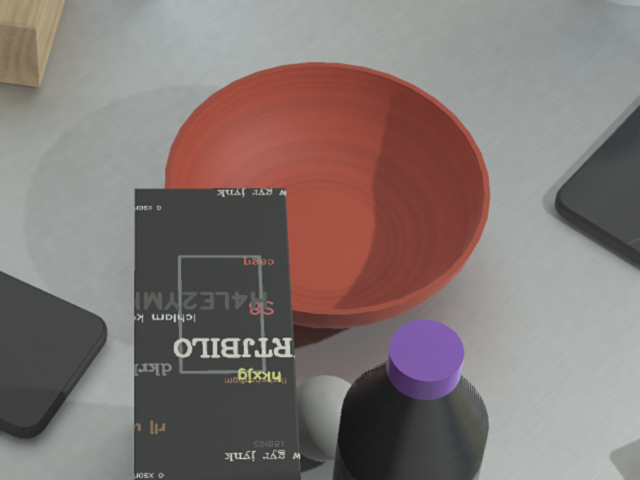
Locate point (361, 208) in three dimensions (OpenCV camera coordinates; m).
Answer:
(0.021, -0.016, 1.123)

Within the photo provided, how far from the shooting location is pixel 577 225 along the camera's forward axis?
44.37 inches

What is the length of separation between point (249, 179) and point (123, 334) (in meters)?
0.11

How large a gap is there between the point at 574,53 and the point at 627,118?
5.8cm

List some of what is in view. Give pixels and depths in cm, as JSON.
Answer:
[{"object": "bowl", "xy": [346, 183], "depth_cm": 113.2}]

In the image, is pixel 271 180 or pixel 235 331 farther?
pixel 271 180

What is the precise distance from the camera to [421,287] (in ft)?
3.53

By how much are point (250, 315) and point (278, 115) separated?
0.28 m

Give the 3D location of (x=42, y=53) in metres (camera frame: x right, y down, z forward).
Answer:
(-0.146, -0.098, 1.158)

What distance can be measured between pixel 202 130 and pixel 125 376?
134mm

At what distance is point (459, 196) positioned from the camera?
1.10m

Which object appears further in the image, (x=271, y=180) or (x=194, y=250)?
(x=271, y=180)

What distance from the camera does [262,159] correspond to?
1.13m

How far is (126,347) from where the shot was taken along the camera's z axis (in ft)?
3.50

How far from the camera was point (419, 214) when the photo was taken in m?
1.11

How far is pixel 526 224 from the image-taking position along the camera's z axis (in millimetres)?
1128

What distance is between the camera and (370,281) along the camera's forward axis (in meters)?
1.09

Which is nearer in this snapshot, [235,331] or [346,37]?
[235,331]
